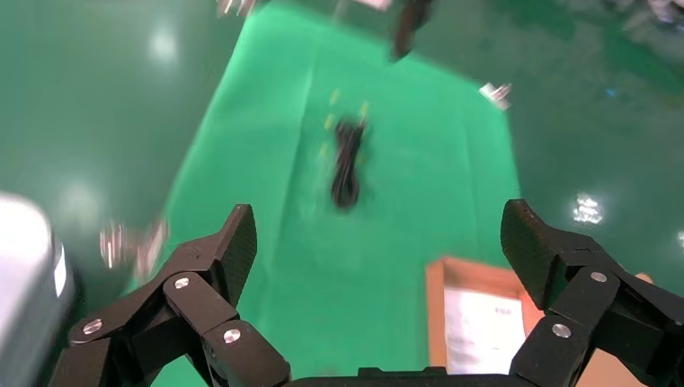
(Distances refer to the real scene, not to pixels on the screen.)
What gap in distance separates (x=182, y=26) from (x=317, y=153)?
32.5 cm

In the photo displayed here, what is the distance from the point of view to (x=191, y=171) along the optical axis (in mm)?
542

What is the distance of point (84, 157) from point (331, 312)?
37.0cm

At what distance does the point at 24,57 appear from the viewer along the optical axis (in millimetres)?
544

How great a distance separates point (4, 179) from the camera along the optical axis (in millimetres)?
457

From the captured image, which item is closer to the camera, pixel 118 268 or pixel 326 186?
pixel 118 268

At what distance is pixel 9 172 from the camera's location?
462 millimetres

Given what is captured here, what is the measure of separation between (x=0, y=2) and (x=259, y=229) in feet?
1.66

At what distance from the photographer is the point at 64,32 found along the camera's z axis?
0.59 meters

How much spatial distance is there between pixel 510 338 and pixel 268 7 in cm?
73.5

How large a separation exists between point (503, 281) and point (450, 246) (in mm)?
99

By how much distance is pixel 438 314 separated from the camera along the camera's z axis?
0.55 meters

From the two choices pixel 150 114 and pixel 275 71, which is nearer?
pixel 150 114

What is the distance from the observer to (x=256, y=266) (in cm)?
50.5

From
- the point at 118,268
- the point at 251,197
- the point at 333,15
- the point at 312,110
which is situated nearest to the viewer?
the point at 118,268

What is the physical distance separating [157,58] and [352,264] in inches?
17.37

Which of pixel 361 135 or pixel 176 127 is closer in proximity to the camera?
pixel 176 127

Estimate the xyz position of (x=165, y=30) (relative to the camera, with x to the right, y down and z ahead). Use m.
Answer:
(-0.293, -0.271, 0.657)

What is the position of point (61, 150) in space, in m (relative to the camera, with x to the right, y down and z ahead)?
(-0.351, -0.054, 0.497)

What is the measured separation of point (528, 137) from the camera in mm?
871

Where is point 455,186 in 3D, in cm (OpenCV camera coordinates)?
(20.5, -1.3, 70.4)

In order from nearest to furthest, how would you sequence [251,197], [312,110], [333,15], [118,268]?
1. [118,268]
2. [251,197]
3. [312,110]
4. [333,15]

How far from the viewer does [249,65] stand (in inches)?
26.82
